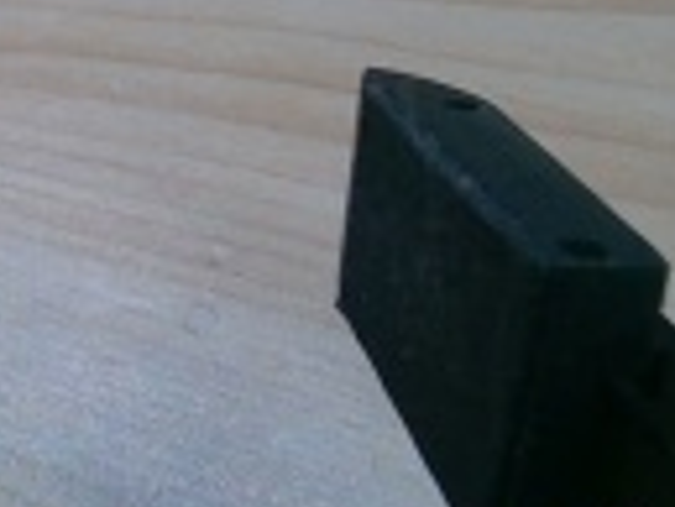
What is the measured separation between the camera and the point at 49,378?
0.148 metres

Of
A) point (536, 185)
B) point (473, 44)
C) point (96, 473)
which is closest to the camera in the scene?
point (536, 185)

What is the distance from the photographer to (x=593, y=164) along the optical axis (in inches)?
7.11

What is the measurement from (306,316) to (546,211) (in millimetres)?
79

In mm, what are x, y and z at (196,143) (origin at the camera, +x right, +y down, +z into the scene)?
(-21, -17, 174)

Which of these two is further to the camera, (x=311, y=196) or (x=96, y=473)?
(x=311, y=196)

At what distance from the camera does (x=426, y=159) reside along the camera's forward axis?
0.298 feet

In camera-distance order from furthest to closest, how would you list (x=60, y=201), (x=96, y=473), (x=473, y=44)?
(x=473, y=44) > (x=60, y=201) > (x=96, y=473)

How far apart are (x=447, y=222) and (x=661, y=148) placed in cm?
10.5

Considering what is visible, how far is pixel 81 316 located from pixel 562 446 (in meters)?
0.086

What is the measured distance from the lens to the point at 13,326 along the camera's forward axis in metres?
0.151

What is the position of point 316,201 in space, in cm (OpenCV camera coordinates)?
(-0.3, -0.8, 17.1)

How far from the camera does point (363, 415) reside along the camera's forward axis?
152 millimetres

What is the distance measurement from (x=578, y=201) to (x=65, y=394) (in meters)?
0.083

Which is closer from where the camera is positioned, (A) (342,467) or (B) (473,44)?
(A) (342,467)

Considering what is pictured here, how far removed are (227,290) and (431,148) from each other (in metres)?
0.074

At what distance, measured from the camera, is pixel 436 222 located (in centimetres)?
8.9

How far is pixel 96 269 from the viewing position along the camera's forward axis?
0.521 ft

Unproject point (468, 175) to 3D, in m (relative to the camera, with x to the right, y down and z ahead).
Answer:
(0.009, -0.006, 0.087)

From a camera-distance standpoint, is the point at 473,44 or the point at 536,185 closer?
the point at 536,185

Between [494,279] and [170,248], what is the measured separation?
0.087 meters

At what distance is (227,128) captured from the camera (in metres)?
0.176

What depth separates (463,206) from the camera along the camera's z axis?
0.085 m
